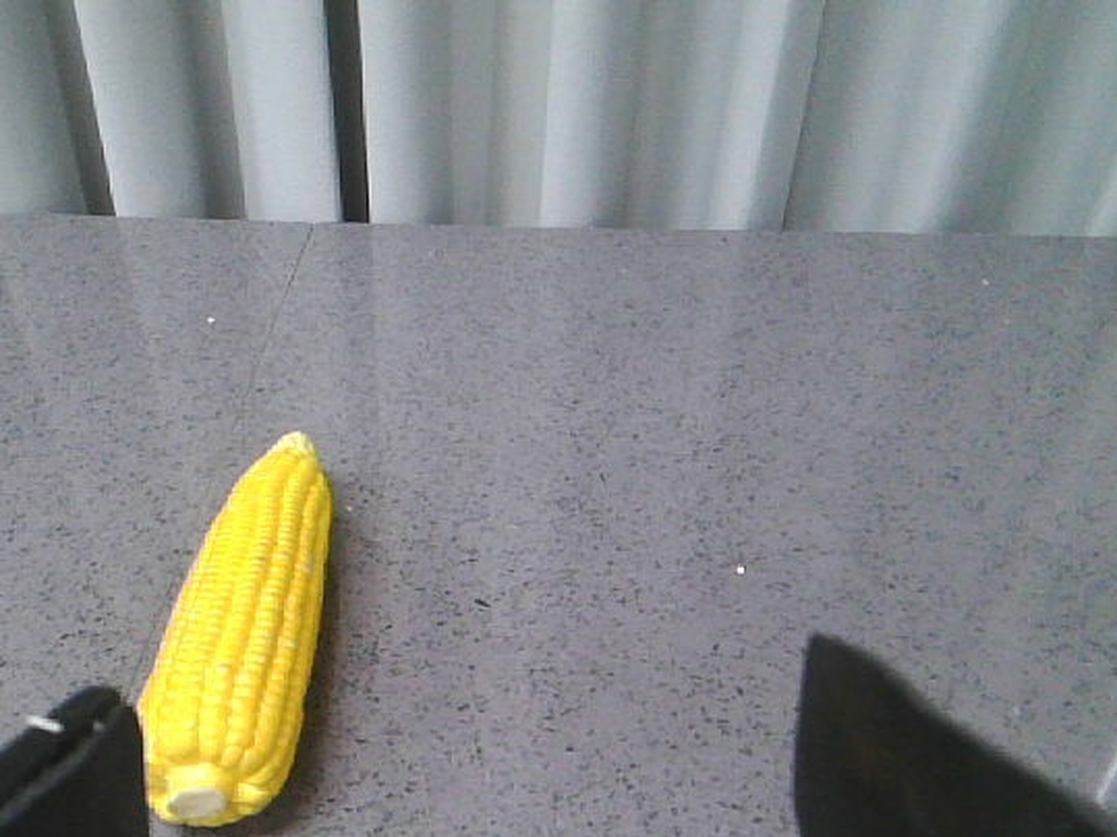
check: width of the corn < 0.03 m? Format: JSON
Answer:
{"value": false}
